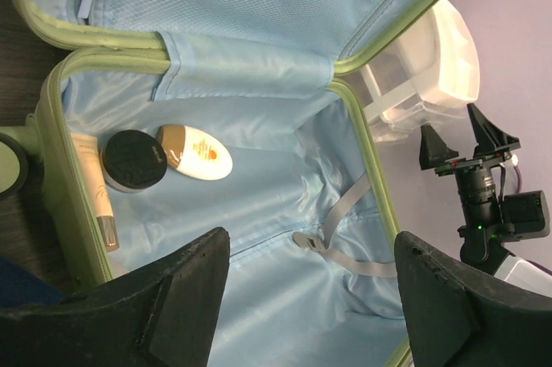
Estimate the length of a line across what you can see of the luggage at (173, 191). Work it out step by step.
Real span ≈ 43.1 cm
Opposite edges: (43, 191), (387, 191)
Span in pixels = 387 - 43 = 344 px
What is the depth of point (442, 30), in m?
0.497
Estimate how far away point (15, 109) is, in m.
0.308
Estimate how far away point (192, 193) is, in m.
0.415
